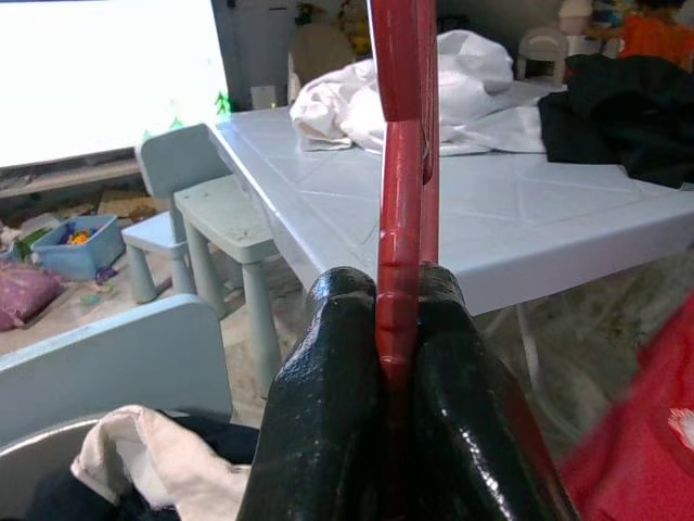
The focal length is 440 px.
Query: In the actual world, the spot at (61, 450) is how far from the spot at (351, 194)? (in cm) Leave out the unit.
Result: 35.8
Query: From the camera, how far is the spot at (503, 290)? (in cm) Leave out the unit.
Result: 31.4
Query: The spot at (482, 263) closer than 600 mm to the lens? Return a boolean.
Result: true
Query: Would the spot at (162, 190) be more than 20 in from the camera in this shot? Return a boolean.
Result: true
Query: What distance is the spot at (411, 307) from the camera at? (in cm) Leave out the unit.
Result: 6.5
